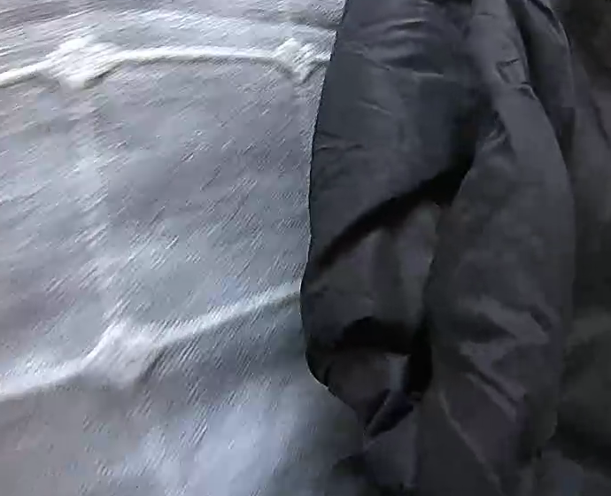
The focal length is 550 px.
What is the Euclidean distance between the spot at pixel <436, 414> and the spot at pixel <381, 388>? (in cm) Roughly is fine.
2
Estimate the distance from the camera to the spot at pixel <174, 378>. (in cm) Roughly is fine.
12
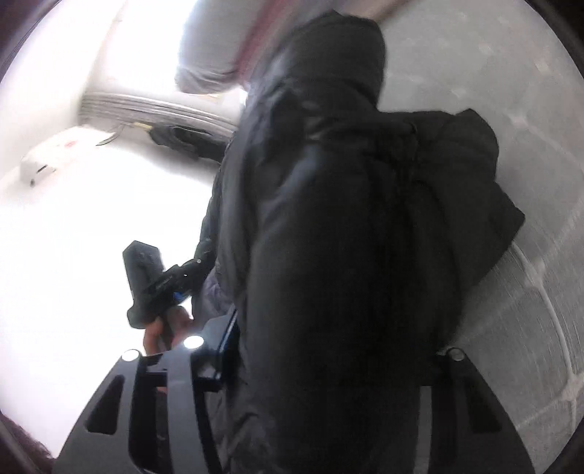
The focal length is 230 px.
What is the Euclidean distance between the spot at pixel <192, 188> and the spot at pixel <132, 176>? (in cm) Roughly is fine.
55
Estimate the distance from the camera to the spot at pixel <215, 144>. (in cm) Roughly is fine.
192
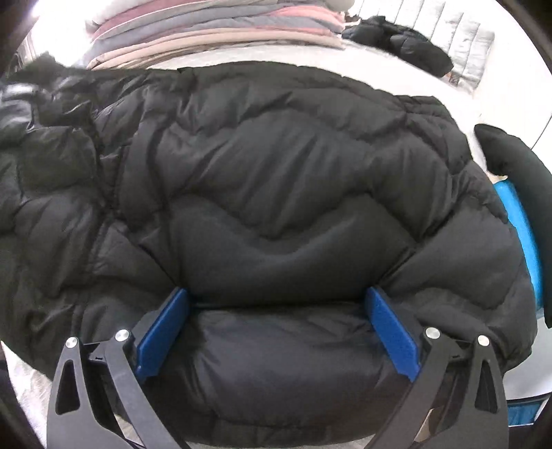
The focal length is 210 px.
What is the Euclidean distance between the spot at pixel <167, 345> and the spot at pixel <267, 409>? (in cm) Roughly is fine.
5
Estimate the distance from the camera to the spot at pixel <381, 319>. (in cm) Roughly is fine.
9
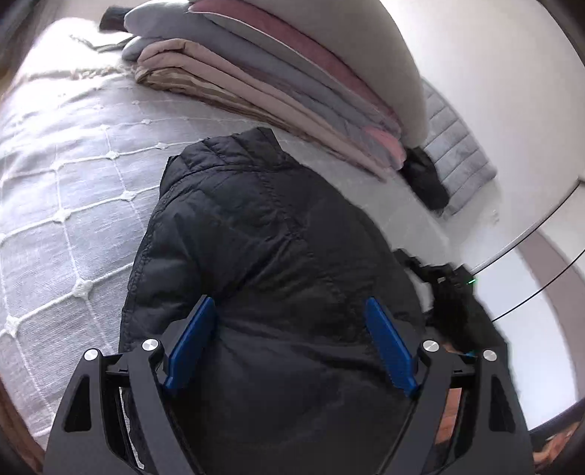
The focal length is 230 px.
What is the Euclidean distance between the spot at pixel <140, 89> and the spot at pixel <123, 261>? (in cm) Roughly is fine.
36
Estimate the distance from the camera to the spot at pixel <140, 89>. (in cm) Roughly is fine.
30
